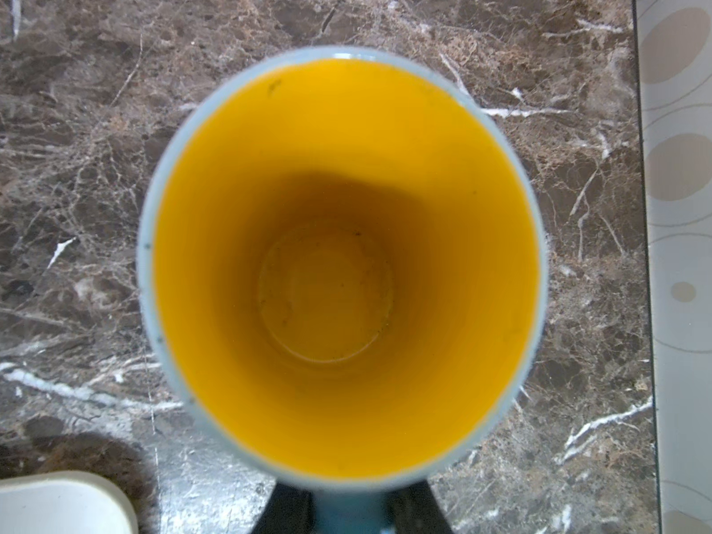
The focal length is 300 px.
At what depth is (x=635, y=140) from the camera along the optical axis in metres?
0.250

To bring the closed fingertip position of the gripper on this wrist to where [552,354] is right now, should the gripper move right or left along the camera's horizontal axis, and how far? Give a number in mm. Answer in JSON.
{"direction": "right", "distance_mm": 146}

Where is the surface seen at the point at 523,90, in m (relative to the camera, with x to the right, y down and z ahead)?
(0.125, -0.124, 0.225)

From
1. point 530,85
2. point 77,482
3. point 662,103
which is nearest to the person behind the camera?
point 77,482

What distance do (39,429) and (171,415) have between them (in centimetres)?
5.9

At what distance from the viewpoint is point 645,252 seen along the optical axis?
0.817ft

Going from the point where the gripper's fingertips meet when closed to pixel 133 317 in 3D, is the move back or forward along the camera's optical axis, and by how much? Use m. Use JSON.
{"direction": "forward", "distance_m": 0.063}

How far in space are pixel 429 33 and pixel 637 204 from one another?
212mm

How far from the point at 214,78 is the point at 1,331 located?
0.163 metres

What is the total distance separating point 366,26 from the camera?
0.196 meters

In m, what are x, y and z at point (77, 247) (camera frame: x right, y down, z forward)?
(-0.145, -0.010, 0.152)

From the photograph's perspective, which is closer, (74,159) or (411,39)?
(74,159)

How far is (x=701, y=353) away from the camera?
0.903 ft

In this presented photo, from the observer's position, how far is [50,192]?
0.150 meters

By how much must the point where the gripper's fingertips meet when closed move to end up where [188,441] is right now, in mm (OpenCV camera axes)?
(-89, 39, 67)

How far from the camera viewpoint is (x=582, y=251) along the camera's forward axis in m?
0.233

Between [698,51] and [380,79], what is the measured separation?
399 millimetres

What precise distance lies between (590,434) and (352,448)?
0.833 feet

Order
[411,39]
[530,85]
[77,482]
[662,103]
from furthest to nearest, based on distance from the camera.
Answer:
[662,103]
[530,85]
[411,39]
[77,482]

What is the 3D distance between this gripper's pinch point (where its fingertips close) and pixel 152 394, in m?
0.125

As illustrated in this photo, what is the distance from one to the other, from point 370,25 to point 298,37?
49 millimetres

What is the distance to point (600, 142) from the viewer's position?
0.790 ft

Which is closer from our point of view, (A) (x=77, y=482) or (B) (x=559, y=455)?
(A) (x=77, y=482)

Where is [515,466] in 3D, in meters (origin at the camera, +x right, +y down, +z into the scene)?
(0.111, 0.131, 0.212)

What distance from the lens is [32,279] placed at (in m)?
0.147

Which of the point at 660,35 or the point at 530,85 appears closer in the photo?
the point at 530,85

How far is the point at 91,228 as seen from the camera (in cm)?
15.4
